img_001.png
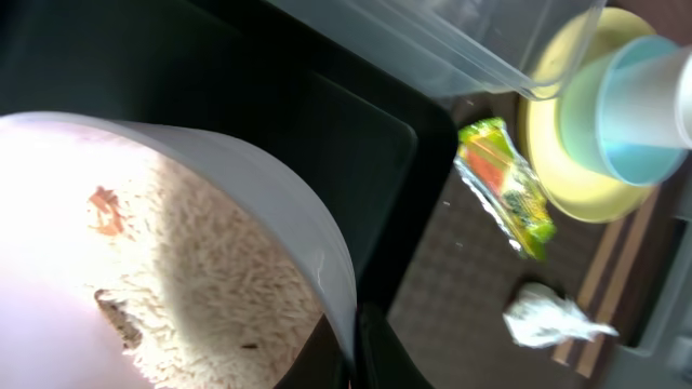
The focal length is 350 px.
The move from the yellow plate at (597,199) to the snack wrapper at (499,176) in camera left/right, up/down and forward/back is 4 inches to the left, 1 inch up and 1 inch back.
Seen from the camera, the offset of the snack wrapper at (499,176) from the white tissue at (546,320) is 2 inches to the left, 5 inches up and 1 inch back.
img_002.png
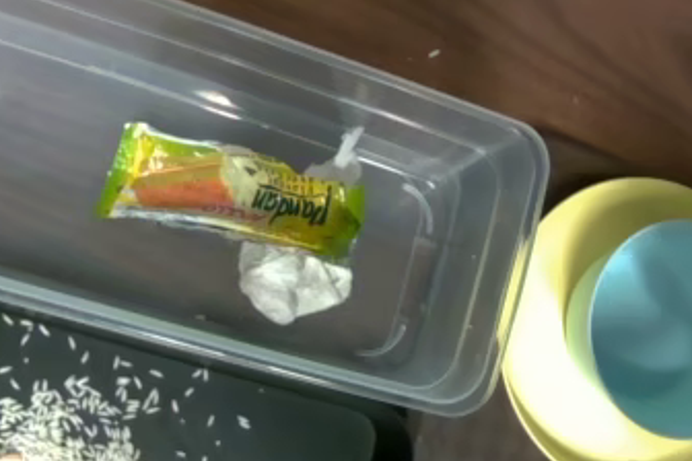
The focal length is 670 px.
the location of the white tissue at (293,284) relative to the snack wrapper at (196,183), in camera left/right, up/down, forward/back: 2 inches to the right, 2 inches down and 0 inches forward
